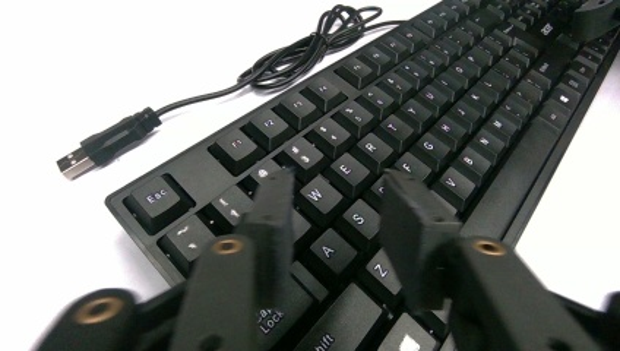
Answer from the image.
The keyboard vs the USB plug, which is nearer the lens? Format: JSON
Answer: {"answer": "USB plug"}
